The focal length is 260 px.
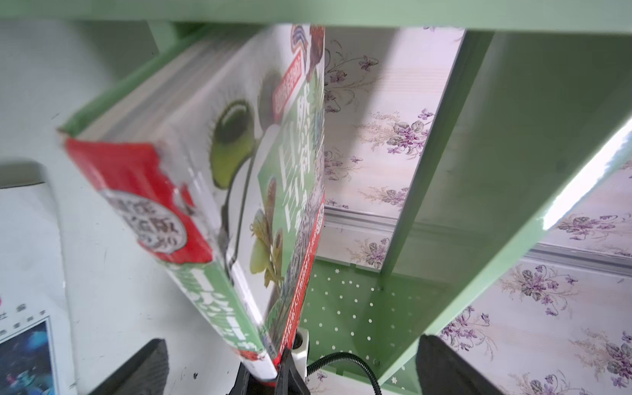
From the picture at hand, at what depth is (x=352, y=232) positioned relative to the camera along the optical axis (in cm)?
77.3

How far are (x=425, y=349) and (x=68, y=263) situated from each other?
0.23 m

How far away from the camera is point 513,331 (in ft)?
2.17

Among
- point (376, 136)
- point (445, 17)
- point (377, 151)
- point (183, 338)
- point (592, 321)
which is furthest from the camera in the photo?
point (592, 321)

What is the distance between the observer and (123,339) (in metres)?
0.23

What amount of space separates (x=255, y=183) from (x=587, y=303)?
91.8cm

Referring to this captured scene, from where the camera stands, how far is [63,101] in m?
0.16

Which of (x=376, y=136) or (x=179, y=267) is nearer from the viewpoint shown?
(x=179, y=267)

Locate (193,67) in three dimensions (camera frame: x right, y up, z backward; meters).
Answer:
(-0.037, 0.036, -0.075)

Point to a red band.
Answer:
(189, 241)

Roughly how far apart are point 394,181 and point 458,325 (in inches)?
15.15

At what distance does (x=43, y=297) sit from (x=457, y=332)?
2.558 ft

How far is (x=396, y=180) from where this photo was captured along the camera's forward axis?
60.4cm

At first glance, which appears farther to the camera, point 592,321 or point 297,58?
point 592,321

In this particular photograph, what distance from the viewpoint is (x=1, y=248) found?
126 mm

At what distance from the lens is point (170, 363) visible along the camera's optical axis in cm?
30.7

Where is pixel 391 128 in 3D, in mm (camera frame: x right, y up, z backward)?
(130, 114, -471)

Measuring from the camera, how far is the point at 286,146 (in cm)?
14.0
